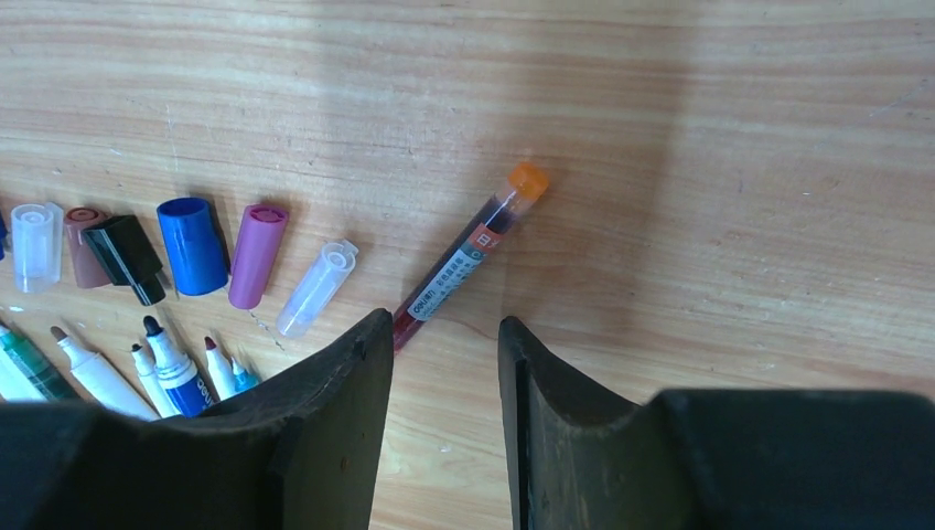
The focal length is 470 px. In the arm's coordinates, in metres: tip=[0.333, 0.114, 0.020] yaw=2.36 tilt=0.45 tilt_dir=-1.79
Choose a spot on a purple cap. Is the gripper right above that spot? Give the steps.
Purple cap: pixel (264, 218)
Spot straight below the gripper: (448, 310)
Gap right in the image ~ -0.055 m
Gap up in the image ~ 0.031 m
Image right, in the arm's axes = (cos(yaw), sin(yaw)) = (cos(2.36), sin(2.36)) = (-0.710, 0.704)
Image up, in the arm's axes = (-sin(yaw), cos(yaw)) = (-0.704, -0.710)
Move = gap right * image right + gap up * image up = -0.055 * (-0.710, 0.704) + 0.031 * (-0.704, -0.710) = (0.017, -0.061) m
Goal = tip + move = (0.333, 0.114) + (0.017, -0.061) = (0.350, 0.053) m
Length of the move = sqrt(0.017**2 + (-0.061)**2) = 0.063 m
Lined up (within 0.02 m)? 0.063 >= 0.02, so no
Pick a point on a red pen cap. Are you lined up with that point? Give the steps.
Red pen cap: pixel (83, 218)
Spot straight below the gripper: (448, 310)
Gap right in the image ~ -0.134 m
Gap up in the image ~ 0.023 m
Image right, in the arm's axes = (cos(yaw), sin(yaw)) = (cos(2.36), sin(2.36)) = (-0.710, 0.704)
Image up, in the arm's axes = (-sin(yaw), cos(yaw)) = (-0.704, -0.710)
Move = gap right * image right + gap up * image up = -0.134 * (-0.710, 0.704) + 0.023 * (-0.704, -0.710) = (0.079, -0.111) m
Goal = tip + move = (0.333, 0.114) + (0.079, -0.111) = (0.412, 0.003) m
Length of the move = sqrt(0.079**2 + (-0.111)**2) = 0.136 m
Lined up (within 0.02 m)? 0.136 >= 0.02, so no
